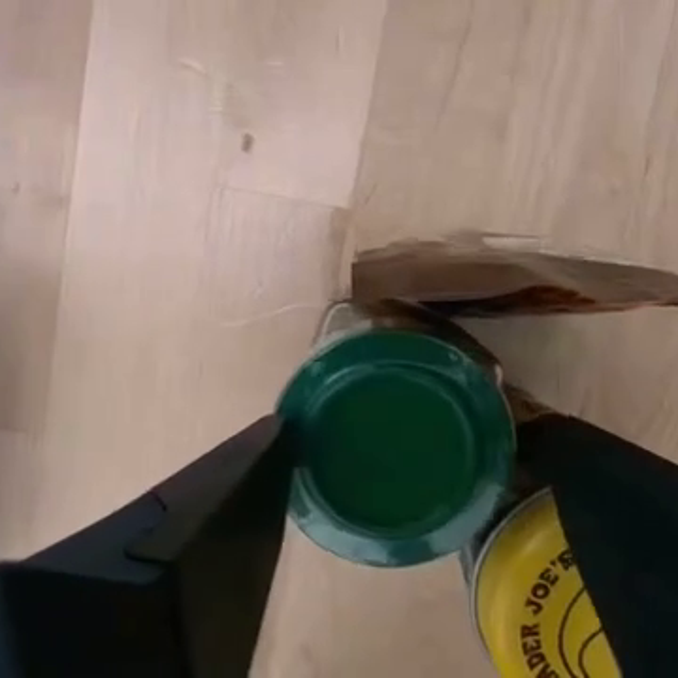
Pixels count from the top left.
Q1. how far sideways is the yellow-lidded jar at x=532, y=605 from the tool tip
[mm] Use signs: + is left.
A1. -21

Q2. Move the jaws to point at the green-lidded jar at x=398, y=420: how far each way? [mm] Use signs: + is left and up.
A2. 4, 8

